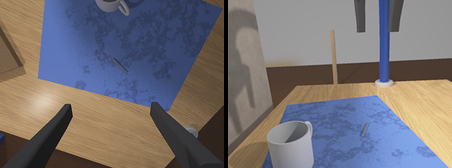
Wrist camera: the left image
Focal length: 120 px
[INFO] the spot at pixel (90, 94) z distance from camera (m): 0.448
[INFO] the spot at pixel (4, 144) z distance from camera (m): 1.296
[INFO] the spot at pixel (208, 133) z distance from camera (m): 1.338
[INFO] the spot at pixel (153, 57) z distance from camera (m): 0.407
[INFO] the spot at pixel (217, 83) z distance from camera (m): 0.450
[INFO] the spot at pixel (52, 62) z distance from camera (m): 0.402
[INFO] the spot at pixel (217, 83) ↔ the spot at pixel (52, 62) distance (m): 0.619
